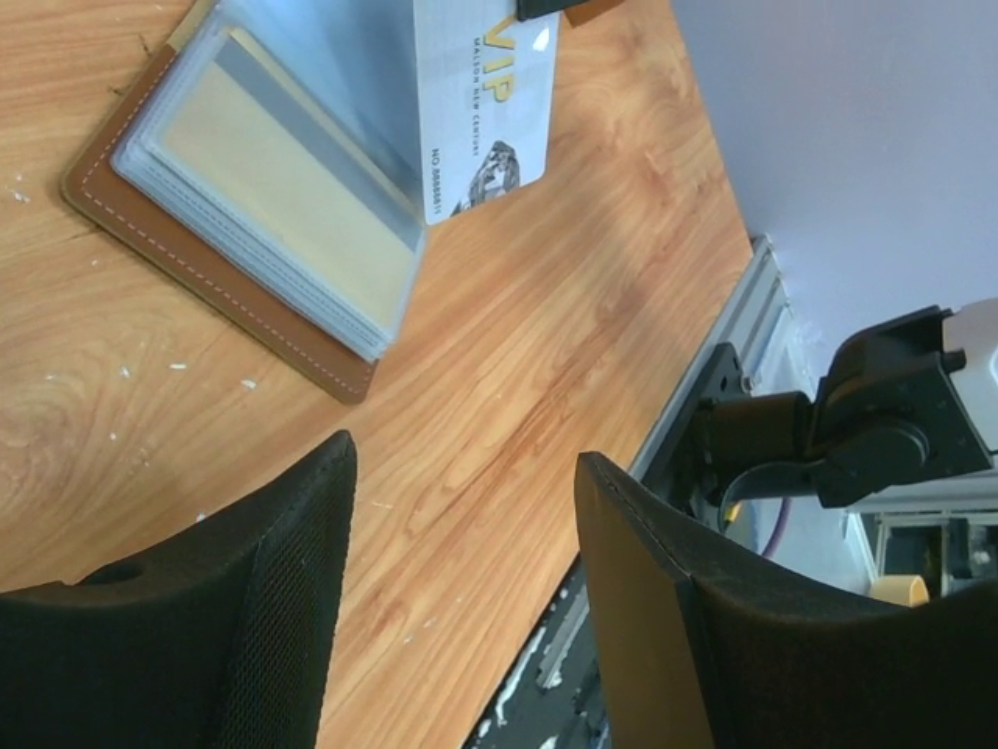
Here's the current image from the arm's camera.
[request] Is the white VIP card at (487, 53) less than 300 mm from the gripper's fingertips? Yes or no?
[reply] yes
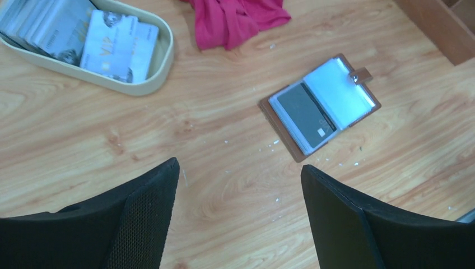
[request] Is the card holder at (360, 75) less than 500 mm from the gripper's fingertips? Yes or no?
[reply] yes
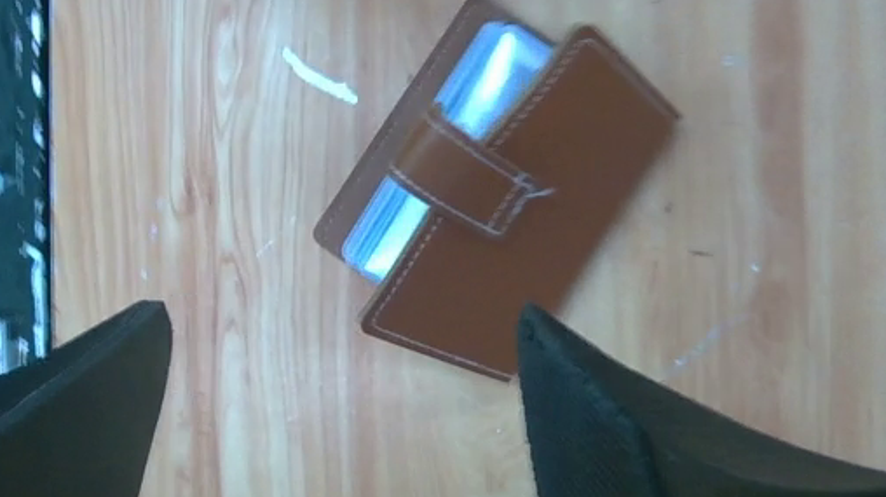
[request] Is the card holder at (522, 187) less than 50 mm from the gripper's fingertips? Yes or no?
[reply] no
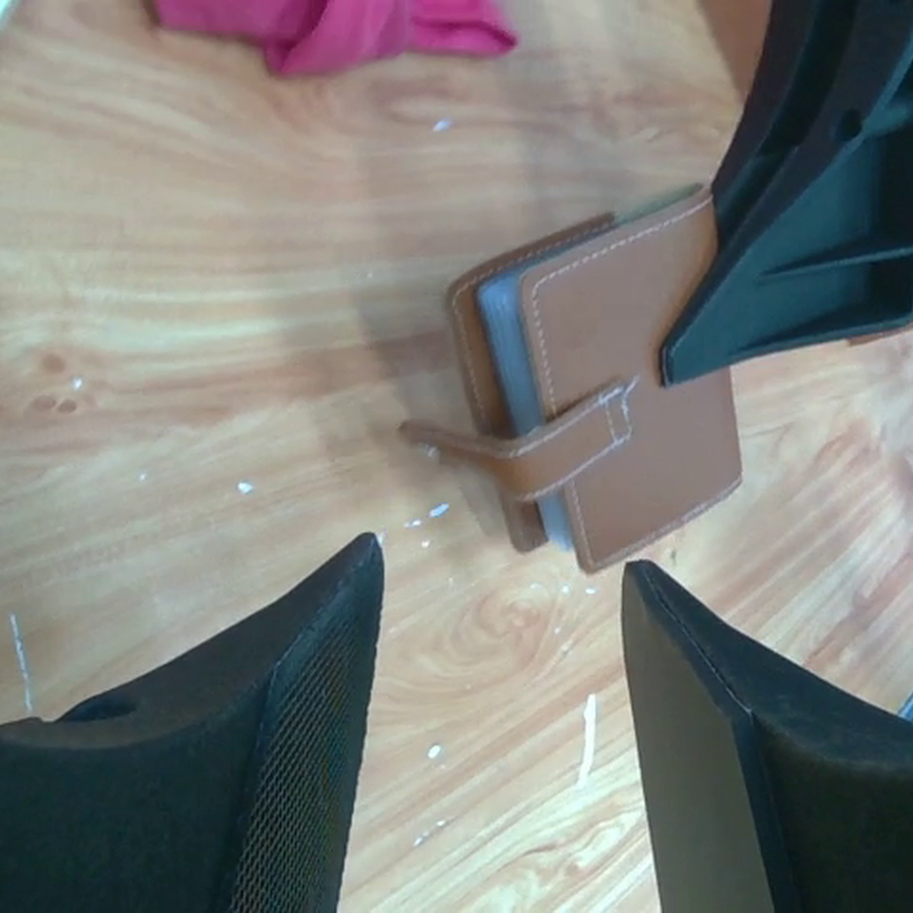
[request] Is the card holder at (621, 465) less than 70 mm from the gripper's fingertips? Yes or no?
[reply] no
